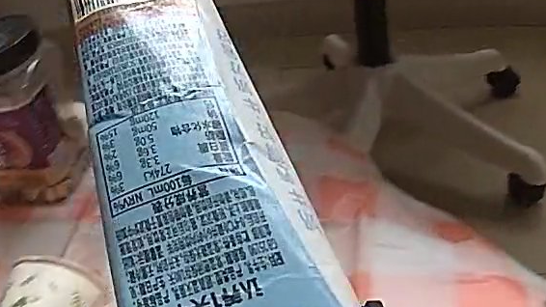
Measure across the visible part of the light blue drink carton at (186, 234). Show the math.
Actual size ≈ 3.6 cm
Edge pixels: (111, 271), (297, 180)
Size in pixels = √((297 − 111)² + (271 − 180)²) = 207 px
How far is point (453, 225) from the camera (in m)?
0.508
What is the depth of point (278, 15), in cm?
137.1
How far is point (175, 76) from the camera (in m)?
0.117
